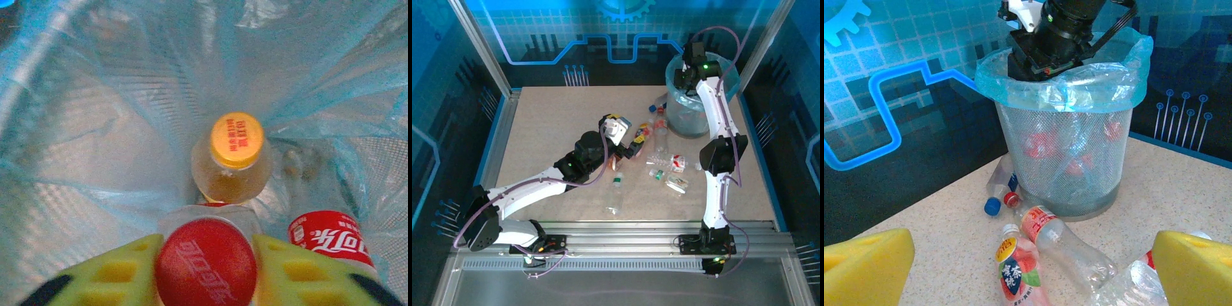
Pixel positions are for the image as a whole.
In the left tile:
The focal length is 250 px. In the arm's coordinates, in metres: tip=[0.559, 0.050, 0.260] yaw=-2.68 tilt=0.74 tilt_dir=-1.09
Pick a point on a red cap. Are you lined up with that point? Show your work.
Red cap: pixel (205, 258)
Where the gripper would land if lowered straight down: (208, 248)
Gap right in the image ~ -0.001 m
Gap up in the image ~ -0.002 m
Image right, in the arm's axes = (cos(yaw), sin(yaw)) = (cos(-2.68), sin(-2.68)) = (-0.895, -0.445)
Image up, in the arm's axes = (-sin(yaw), cos(yaw)) = (0.445, -0.895)
Move = gap right * image right + gap up * image up = -0.001 * (-0.895, -0.445) + (-0.002) * (0.445, -0.895) = (0.000, 0.002) m
New position = tip + move = (0.559, 0.050) + (0.000, 0.002) = (0.559, 0.052) m
Distance to move = sqrt(0.000**2 + 0.002**2) = 0.002 m
Lined up (within 0.02 m)? 0.002 < 0.02, so yes
